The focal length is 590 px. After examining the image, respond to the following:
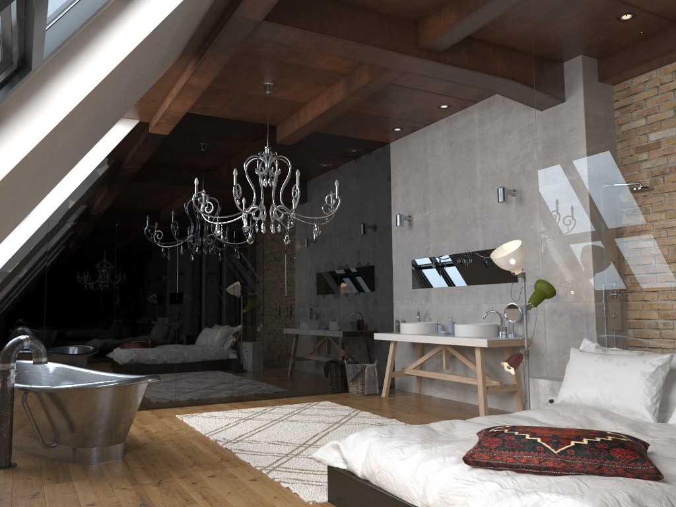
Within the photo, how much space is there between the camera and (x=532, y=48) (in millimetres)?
5238

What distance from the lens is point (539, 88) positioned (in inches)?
196

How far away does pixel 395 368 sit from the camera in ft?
25.7

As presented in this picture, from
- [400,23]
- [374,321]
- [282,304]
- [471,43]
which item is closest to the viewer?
[400,23]

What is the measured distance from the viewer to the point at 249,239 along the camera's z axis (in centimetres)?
630

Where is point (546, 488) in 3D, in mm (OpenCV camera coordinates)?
(754, 849, 2112)

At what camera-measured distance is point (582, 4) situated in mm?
4486

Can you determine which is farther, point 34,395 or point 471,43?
point 471,43

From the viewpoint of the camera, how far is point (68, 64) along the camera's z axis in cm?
267

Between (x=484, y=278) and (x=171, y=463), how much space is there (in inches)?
149

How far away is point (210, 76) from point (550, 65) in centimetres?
287

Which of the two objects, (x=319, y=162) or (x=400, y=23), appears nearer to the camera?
(x=400, y=23)

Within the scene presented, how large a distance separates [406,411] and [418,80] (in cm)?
339

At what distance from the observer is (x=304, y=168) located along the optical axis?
24.5 ft

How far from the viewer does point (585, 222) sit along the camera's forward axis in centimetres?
453

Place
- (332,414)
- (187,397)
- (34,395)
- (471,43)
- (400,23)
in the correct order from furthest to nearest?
(187,397) > (332,414) > (471,43) > (400,23) > (34,395)

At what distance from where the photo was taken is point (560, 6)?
4512mm

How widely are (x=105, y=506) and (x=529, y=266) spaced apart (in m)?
4.32

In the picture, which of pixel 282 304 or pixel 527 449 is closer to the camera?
pixel 527 449

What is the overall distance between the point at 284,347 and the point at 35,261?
2889 mm

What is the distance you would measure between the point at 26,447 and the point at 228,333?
8.68 feet

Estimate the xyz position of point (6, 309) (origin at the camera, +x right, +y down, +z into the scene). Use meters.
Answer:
(-3.27, 0.55, 5.77)

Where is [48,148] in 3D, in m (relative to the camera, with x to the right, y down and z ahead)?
(-1.43, -0.52, 2.89)
